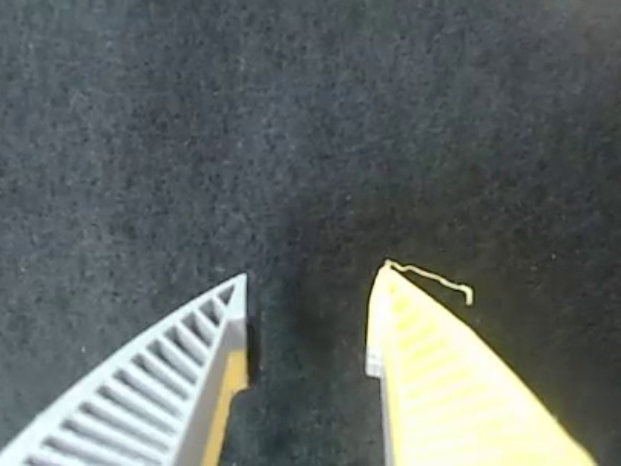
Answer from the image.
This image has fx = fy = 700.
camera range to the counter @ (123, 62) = 5.0 in
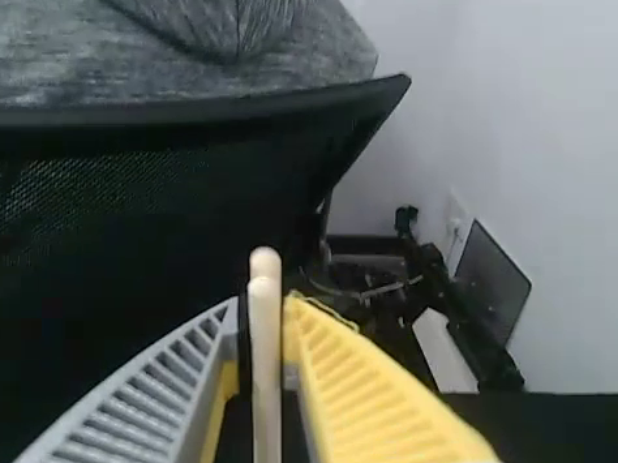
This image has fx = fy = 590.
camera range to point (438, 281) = 56.1 in
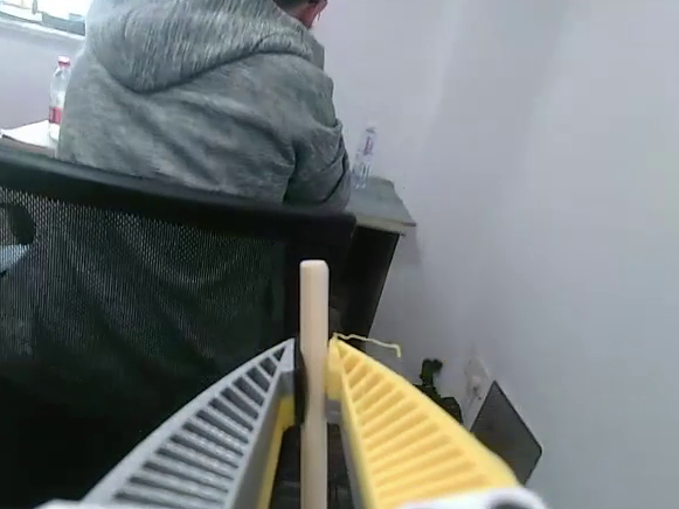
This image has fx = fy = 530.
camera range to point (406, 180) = 63.5 in
